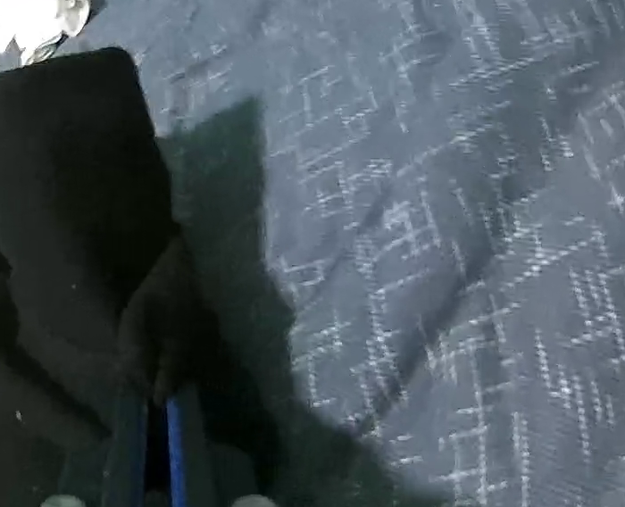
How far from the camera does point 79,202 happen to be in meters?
0.131

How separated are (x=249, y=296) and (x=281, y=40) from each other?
4.07 inches

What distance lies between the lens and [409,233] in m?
0.133

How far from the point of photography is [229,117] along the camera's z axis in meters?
0.202

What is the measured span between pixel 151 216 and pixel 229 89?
8.5 centimetres

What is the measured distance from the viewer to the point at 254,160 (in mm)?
183

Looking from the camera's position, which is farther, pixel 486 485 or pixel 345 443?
pixel 345 443

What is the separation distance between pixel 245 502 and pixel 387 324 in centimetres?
5.8

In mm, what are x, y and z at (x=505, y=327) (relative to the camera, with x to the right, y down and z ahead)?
(42, 15, 112)

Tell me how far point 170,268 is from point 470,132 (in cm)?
8.5

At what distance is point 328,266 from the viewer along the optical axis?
0.145 meters

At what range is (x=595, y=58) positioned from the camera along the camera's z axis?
0.117 m

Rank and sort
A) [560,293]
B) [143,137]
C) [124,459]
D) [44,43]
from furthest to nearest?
[44,43] → [143,137] → [560,293] → [124,459]

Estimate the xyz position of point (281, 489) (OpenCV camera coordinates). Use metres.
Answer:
(-0.005, 0.057, 0.126)

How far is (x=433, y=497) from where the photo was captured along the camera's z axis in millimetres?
105

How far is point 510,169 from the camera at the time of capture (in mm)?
123

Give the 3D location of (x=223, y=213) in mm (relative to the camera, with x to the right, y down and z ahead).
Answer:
(-30, -13, 182)

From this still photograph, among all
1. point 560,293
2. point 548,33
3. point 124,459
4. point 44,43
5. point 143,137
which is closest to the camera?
point 124,459

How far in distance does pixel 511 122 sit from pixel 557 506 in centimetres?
8.5

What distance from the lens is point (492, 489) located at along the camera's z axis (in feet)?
0.325

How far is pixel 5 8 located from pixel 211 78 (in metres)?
0.487

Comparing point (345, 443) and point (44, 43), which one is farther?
point (44, 43)

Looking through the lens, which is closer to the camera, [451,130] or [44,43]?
[451,130]
